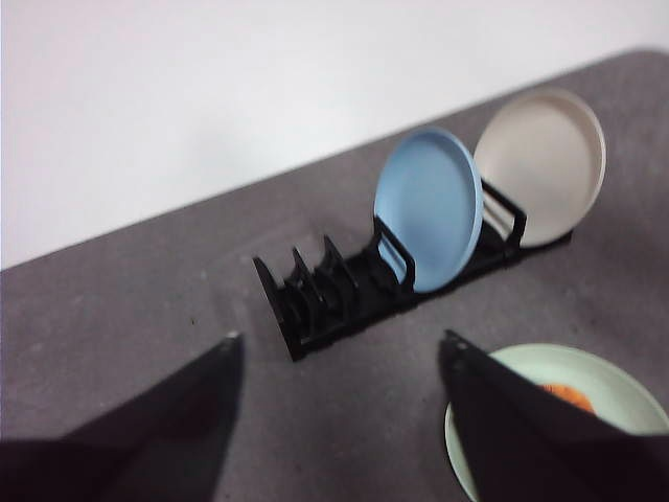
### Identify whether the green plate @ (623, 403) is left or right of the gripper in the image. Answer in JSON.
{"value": "right"}

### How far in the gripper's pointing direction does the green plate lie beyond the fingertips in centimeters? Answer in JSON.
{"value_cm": 26.9}

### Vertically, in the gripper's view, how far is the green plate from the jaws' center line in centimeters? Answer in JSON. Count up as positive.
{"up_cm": -22.9}

